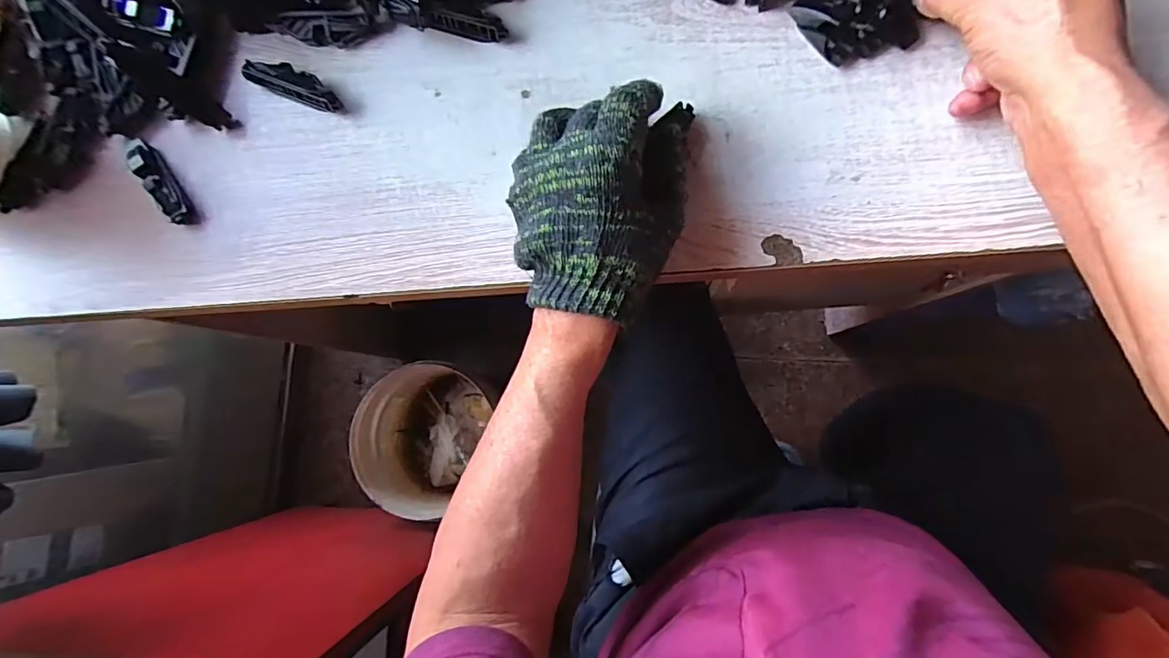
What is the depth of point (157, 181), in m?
0.374
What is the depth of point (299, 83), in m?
0.373
